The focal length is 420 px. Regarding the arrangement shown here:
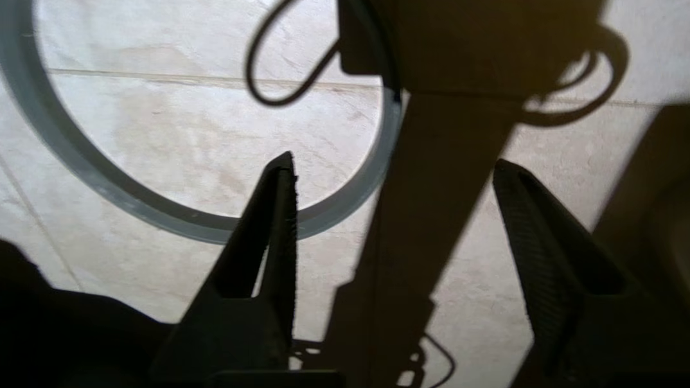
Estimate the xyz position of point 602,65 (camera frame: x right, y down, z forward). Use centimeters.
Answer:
(16.4, -8.2, 25.2)

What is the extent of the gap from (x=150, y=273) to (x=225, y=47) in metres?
0.26

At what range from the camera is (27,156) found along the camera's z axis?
1.121 feet

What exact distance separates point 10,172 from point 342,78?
0.29 meters

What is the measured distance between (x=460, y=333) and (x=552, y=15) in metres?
0.32

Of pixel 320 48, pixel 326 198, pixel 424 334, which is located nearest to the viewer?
pixel 320 48

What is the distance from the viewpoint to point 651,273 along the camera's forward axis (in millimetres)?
354

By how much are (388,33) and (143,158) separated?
0.702 ft

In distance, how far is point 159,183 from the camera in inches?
13.69

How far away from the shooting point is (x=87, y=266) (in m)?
0.42

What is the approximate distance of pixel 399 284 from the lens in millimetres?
397

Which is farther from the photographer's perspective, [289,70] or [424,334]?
[424,334]

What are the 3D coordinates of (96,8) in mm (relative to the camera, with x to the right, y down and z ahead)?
(-153, -114, 260)

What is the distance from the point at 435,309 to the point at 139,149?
0.997 feet

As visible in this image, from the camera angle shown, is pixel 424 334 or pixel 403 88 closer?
pixel 403 88

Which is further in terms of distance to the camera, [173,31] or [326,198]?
[326,198]

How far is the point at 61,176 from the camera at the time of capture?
35.1 cm

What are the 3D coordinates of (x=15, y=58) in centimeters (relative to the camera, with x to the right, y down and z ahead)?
(-21.7, -9.0, 28.2)

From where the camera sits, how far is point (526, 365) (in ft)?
1.51

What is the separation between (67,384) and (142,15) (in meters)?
0.39

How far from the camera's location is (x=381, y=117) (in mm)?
285

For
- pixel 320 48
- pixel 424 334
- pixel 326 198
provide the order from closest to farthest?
1. pixel 320 48
2. pixel 326 198
3. pixel 424 334

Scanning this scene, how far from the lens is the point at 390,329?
0.44 metres
